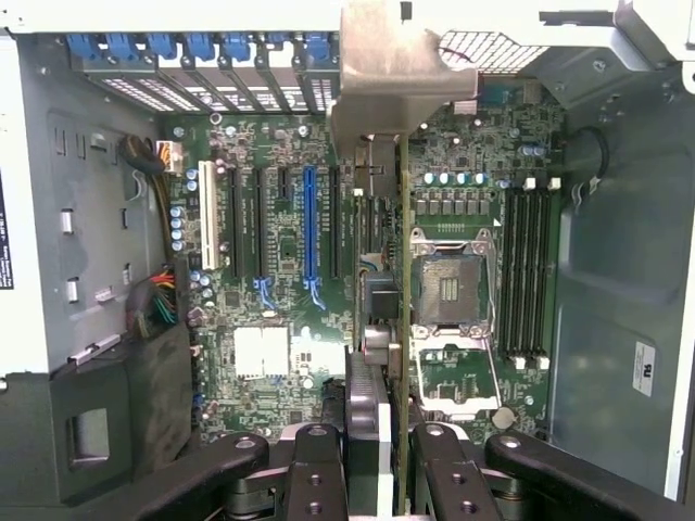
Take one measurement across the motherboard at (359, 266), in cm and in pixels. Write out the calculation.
Actual size ≈ 30.3 cm
Edges: (190, 273), (553, 260)
Apparent size = sqrt((553 - 190)^2 + (273 - 260)^2) = 363 px
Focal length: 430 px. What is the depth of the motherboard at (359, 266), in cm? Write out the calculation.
Depth = focal length * actual size / apparent size = 430 * 30.3 / 363 = 35.9 cm
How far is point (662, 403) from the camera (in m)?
0.23
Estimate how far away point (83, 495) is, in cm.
23.2
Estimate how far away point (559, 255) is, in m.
0.35
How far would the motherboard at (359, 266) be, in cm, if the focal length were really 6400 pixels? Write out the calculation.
Depth = focal length * actual size / apparent size = 6400 * 30.3 / 363 = 534.2 cm
